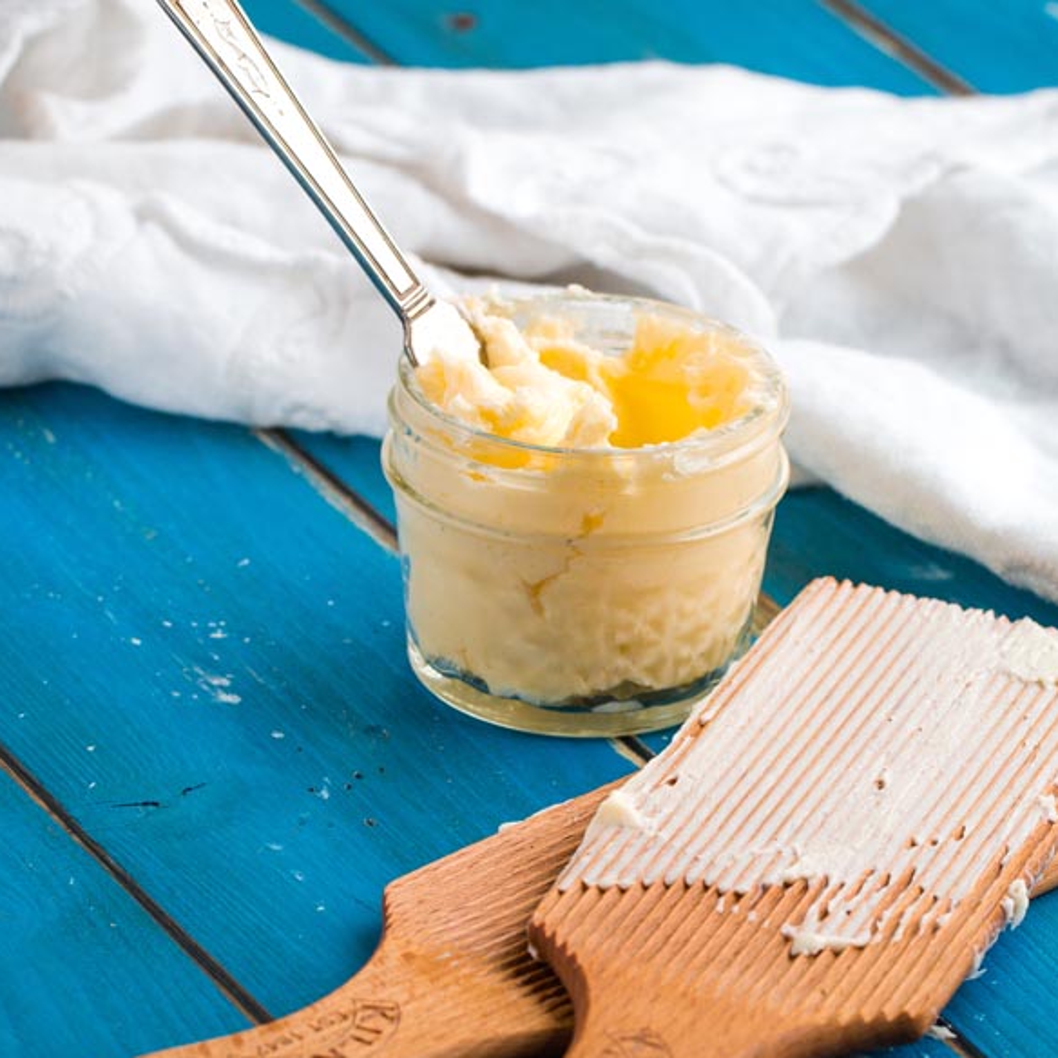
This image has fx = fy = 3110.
- measured depth of the butter spread on paddle near <857, 721>: 0.517 meters.
- measured depth of the glass jar rim near <613, 453>: 0.516 meters.
- measured depth of the whipped butter in jar near <586, 511>: 0.520 meters.
- measured depth of the surface at <38, 122>: 0.674 meters.
- measured depth of the surface at <977, 357>: 0.667 meters.
- measured depth of the surface at <615, 689>: 0.539 meters.
- distance camera to the surface at <198, 856>: 0.508 meters.
